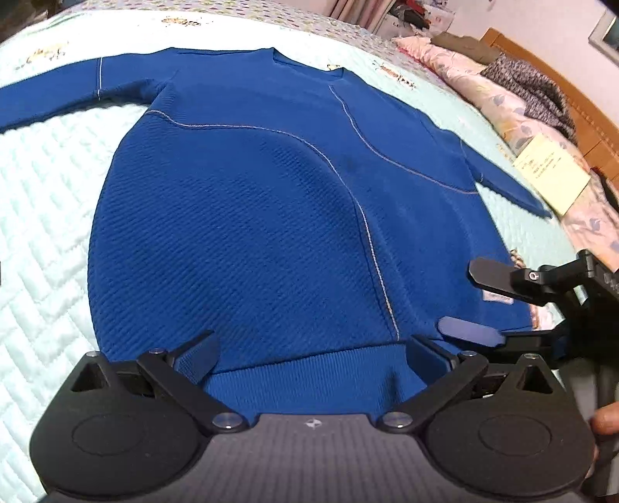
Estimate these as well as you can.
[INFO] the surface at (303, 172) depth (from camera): 9 inches
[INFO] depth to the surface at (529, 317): 10 inches
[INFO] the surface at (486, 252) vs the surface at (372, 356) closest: The surface at (372, 356)
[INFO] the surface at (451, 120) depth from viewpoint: 23 inches
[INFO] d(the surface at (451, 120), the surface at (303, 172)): 23 inches
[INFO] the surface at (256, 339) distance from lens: 6 inches
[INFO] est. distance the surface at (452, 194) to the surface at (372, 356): 10 inches
